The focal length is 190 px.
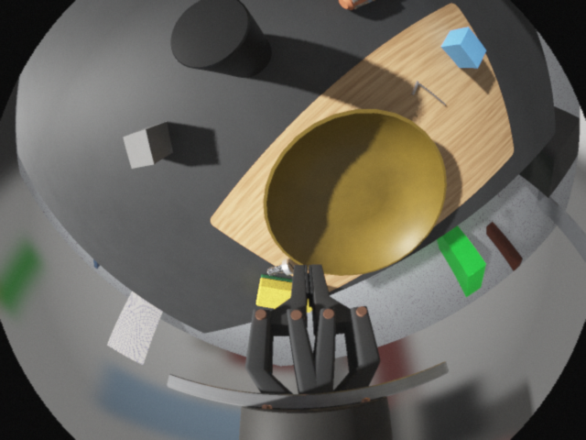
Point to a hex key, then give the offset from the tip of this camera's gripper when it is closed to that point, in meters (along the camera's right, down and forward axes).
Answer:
[426,89], offset (0.120, -0.156, 0.017)

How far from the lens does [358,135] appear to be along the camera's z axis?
150 mm

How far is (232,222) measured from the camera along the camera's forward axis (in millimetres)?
230

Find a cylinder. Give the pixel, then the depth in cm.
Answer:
[221, 39], 6.0 cm

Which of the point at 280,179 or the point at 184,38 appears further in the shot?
the point at 280,179

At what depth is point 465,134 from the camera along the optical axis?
0.468 feet

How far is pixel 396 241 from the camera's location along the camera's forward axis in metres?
0.209

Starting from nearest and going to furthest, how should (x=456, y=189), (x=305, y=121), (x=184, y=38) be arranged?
(x=184, y=38)
(x=305, y=121)
(x=456, y=189)

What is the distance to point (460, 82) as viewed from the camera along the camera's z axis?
10.9 cm

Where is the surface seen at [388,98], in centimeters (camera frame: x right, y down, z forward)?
(8.8, -11.2, 13.8)

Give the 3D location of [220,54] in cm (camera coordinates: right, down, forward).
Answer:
(-3.6, -8.1, 6.5)

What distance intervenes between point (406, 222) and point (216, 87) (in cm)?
24.6

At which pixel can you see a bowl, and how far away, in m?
(354,192), 0.195 m

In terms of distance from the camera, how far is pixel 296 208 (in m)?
0.200

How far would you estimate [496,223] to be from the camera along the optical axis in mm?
1306

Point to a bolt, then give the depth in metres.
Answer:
[284,268], 0.248 metres

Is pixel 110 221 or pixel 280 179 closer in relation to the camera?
pixel 280 179

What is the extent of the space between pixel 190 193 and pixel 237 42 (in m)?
0.182

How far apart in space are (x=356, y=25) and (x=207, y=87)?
14.7 centimetres

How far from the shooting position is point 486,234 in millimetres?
1383

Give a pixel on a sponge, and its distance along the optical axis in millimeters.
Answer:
(275,291), 274 millimeters

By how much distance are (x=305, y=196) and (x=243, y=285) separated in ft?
0.676

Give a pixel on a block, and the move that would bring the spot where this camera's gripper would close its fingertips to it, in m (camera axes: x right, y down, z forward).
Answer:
(148,145), offset (-0.142, -0.100, 0.029)
